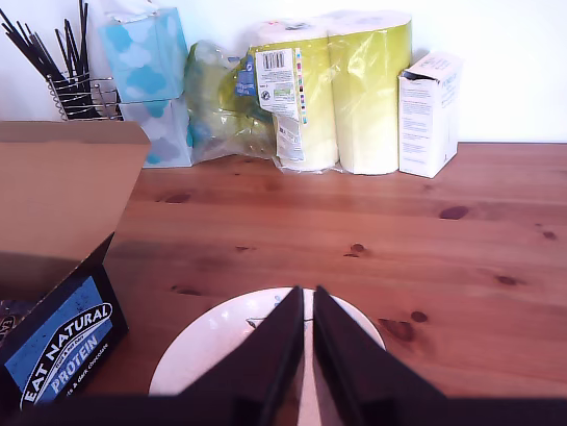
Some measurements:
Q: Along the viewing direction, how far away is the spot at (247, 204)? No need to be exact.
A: 70 centimeters
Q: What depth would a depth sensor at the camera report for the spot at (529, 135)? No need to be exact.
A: 73 centimeters
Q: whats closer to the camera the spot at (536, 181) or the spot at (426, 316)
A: the spot at (426, 316)
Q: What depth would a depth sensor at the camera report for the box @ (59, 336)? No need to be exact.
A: 41 centimeters
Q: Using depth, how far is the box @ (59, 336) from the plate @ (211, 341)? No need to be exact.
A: 13 centimeters
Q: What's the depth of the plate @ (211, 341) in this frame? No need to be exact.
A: 44 centimeters
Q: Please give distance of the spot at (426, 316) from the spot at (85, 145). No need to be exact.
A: 41 centimeters
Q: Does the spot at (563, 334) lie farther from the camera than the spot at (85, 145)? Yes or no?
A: no
